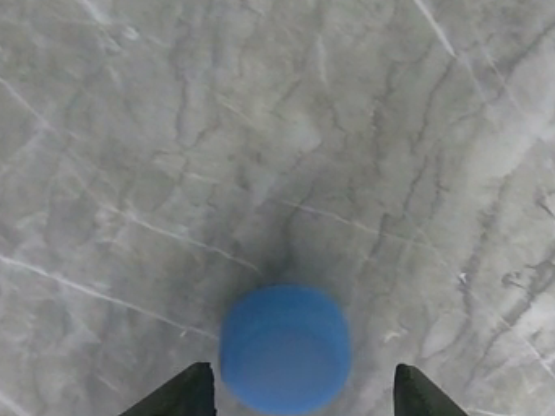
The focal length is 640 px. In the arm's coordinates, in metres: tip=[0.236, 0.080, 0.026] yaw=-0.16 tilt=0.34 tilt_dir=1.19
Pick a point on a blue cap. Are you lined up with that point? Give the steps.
Blue cap: at (284, 335)
Spot straight below the gripper: (300, 371)
Offset right in the image ≈ -0.003 m
Offset up in the image ≈ 0.011 m
Image right, in the arm's axes = (cos(yaw), sin(yaw)) = (cos(-0.16), sin(-0.16)) = (0.987, -0.159)
Image up, in the arm's axes = (-sin(yaw), cos(yaw)) = (0.159, 0.987)
Move = offset right × image right + offset up × image up = -0.003 × (0.987, -0.159) + 0.011 × (0.159, 0.987) = (-0.001, 0.011) m
Target = tip + move = (0.236, 0.080) + (-0.001, 0.011) = (0.235, 0.091) m
Length of the move = √((-0.001)² + 0.011²) = 0.011 m
Lined up (within 0.02 m)? 0.011 < 0.02, so yes
